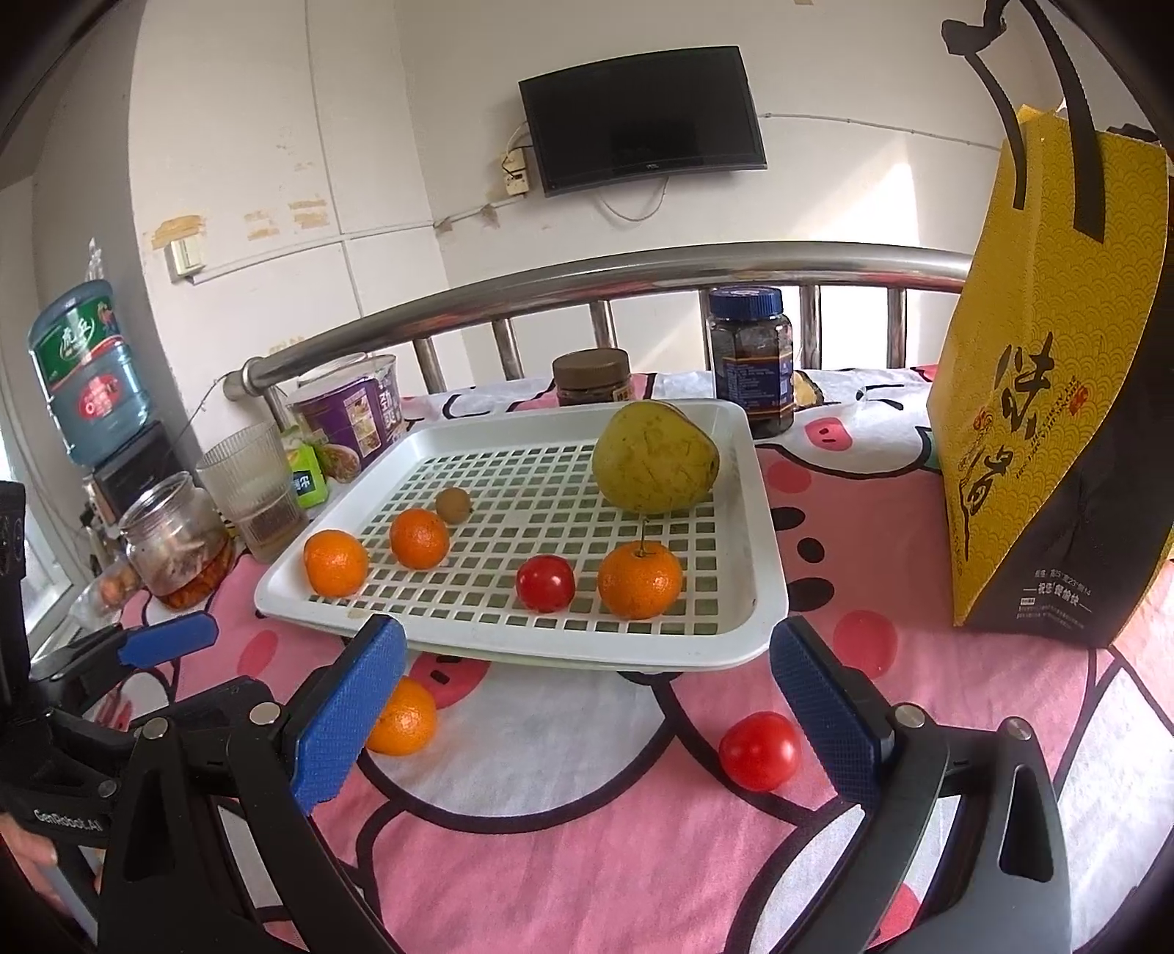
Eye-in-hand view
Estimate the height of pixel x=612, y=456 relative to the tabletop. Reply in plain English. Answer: Its height is 2.3 inches.
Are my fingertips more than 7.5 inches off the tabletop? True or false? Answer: false
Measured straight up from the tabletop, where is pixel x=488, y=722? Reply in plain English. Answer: It's 0.0 inches up.
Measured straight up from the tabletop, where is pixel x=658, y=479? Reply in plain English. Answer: Its height is 1.8 inches.
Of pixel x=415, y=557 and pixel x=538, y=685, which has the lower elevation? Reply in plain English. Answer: It's pixel x=538, y=685.
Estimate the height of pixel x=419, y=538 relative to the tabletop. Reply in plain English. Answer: Its height is 1.4 inches.
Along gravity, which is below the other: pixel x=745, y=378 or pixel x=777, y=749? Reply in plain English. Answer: Pixel x=777, y=749 is lower.
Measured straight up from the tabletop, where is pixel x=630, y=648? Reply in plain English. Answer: It's 1.5 inches up.
